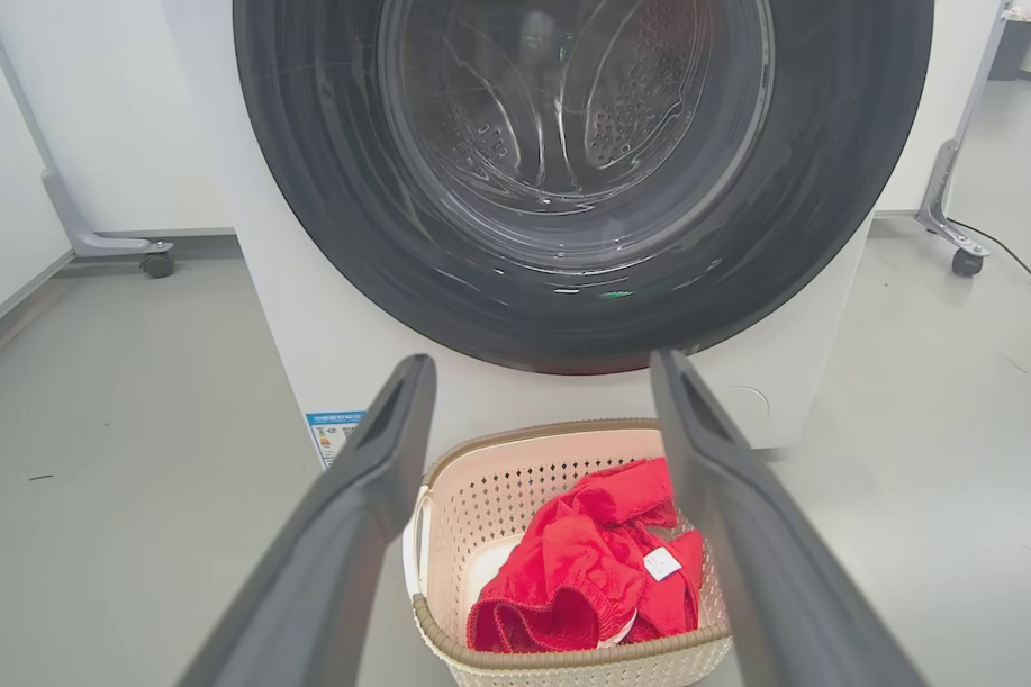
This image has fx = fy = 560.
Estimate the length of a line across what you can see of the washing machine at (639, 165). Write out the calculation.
Physical size ~ 50.4 cm
Edge pixels: (210, 165), (893, 165)
Size in the image = 893 - 210 = 683 px
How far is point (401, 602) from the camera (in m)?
0.514
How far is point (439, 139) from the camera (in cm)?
46.5
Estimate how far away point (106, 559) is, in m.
0.554
